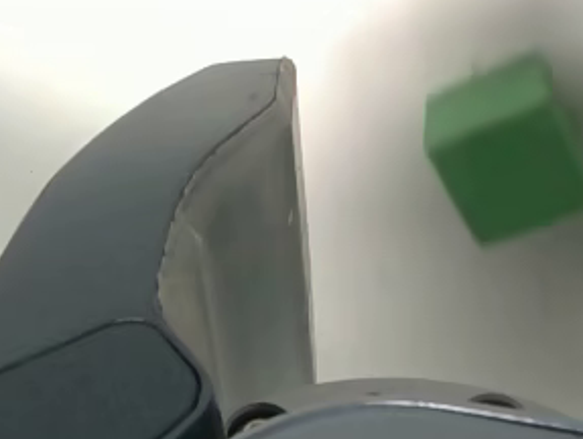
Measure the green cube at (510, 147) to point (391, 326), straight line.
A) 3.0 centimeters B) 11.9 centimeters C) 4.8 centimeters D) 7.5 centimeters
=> B
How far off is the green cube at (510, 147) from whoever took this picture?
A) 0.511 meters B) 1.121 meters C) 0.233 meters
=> C
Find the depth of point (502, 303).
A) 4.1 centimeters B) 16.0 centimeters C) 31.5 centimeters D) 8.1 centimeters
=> C
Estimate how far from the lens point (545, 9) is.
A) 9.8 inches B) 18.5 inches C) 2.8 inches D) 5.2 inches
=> A
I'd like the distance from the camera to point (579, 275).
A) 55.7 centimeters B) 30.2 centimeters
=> B
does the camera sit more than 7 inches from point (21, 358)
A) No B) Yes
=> A
